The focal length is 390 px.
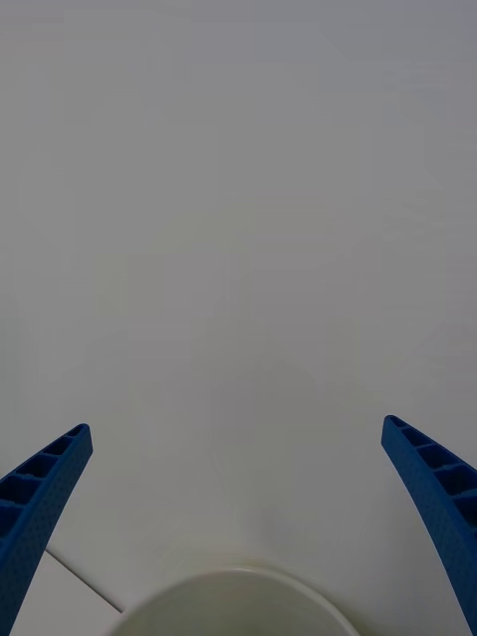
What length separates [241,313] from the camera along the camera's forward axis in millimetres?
256

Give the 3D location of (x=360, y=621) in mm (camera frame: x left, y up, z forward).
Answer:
(-86, -213, 270)

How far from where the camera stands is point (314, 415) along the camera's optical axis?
23.9cm

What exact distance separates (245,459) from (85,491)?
24.2cm

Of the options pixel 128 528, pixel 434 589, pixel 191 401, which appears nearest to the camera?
pixel 434 589

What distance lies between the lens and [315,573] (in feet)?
0.926

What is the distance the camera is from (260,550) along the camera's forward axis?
307 mm

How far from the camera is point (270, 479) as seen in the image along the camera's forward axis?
27.4cm

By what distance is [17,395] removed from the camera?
0.482 meters

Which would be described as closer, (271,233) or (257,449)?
(271,233)

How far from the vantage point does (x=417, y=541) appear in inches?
8.74

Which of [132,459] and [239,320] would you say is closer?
[239,320]

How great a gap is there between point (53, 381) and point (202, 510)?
0.709 ft

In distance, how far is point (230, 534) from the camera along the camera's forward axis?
319mm

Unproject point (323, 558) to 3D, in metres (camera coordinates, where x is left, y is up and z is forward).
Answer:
(-0.059, -0.169, 0.272)

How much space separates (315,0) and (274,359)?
195 mm

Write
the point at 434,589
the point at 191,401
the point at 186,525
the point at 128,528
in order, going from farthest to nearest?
the point at 128,528
the point at 186,525
the point at 191,401
the point at 434,589

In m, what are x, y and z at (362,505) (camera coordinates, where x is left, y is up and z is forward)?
(-0.076, -0.114, 0.236)

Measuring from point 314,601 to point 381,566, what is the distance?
0.075 metres

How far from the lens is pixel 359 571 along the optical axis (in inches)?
10.07

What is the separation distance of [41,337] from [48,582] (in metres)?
0.354

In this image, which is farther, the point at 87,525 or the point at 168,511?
the point at 87,525

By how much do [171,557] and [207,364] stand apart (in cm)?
22.2
